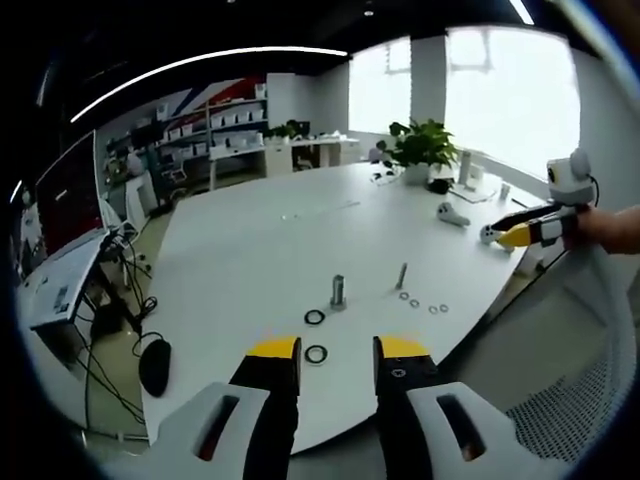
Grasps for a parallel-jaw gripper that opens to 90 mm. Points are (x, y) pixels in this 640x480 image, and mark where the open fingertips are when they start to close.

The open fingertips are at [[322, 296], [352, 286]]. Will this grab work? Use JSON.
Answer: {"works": true}

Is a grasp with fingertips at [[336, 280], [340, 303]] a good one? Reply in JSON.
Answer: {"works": true}

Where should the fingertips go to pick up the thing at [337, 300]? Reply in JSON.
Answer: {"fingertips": [[328, 284], [349, 298]]}

